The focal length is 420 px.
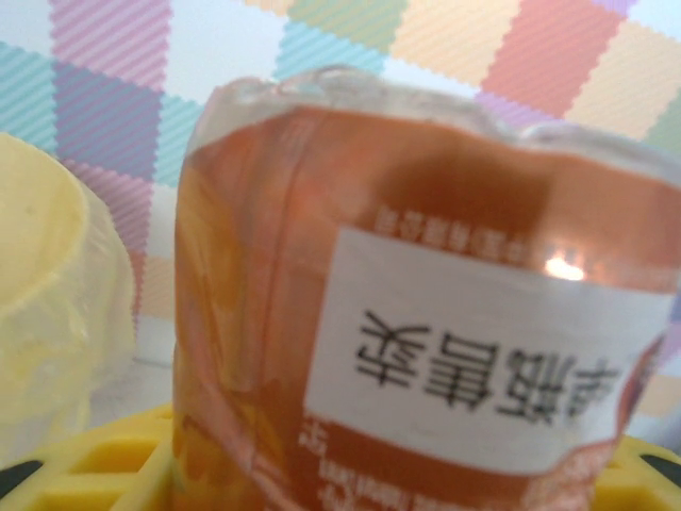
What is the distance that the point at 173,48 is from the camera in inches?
13.41

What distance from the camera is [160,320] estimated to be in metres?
0.499

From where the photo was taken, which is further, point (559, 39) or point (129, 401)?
point (129, 401)

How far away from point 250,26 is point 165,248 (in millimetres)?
238

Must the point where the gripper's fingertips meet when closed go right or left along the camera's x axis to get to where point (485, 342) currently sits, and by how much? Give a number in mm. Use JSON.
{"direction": "right", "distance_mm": 17}

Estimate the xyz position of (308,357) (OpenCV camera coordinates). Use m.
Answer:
(-0.003, 0.013, 0.054)

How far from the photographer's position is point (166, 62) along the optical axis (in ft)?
1.137

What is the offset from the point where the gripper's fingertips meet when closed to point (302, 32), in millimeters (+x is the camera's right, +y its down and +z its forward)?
(-27, -218, 246)

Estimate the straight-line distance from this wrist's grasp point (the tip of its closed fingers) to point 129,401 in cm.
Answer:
47.7

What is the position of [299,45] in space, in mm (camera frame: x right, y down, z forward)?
(-29, -175, 343)

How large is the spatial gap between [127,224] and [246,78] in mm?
195

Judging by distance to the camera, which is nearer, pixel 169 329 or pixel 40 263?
pixel 40 263

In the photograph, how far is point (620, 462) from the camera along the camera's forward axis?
0.200 ft

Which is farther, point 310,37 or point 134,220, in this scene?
point 134,220

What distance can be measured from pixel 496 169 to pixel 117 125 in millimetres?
401

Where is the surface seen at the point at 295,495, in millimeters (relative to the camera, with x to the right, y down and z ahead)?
(-5, 32, 56)

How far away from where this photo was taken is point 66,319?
0.664 ft

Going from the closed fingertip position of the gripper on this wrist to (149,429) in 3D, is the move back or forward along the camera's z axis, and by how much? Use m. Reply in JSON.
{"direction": "back", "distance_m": 0.021}

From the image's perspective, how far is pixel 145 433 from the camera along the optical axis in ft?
0.233

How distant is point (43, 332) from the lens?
18.8 cm

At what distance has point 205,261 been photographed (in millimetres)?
61

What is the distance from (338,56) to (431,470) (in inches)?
14.00

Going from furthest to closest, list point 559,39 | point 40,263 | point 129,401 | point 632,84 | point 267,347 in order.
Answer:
1. point 129,401
2. point 632,84
3. point 559,39
4. point 40,263
5. point 267,347

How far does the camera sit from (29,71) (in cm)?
34.5

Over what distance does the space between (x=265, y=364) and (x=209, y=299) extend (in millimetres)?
13

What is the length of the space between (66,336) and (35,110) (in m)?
0.264

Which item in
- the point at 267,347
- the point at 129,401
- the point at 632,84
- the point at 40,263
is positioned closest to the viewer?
the point at 267,347
